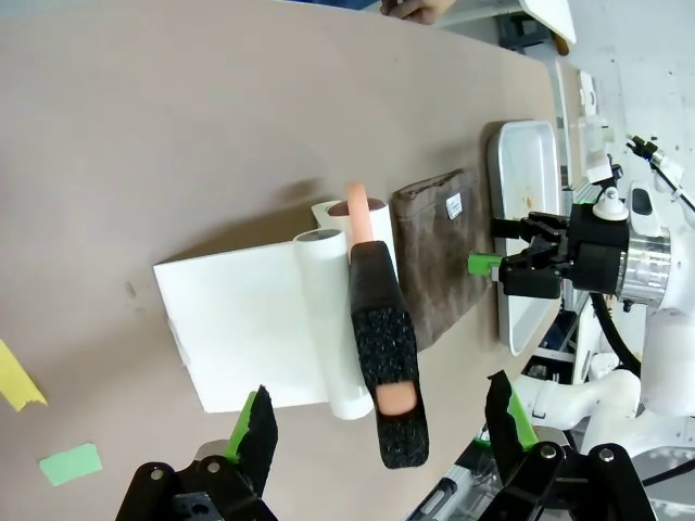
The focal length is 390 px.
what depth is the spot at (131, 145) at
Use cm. 19.2 cm.
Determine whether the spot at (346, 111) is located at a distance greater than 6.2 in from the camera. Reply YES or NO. YES
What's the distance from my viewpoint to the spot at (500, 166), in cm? Maybe 47.4 cm.
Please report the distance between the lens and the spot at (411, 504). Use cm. Close to 46.0 cm.
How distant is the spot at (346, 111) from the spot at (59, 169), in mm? I'd say 222 mm.
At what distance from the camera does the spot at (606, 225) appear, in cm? The camera is 32.7 cm from the spot at (606, 225).
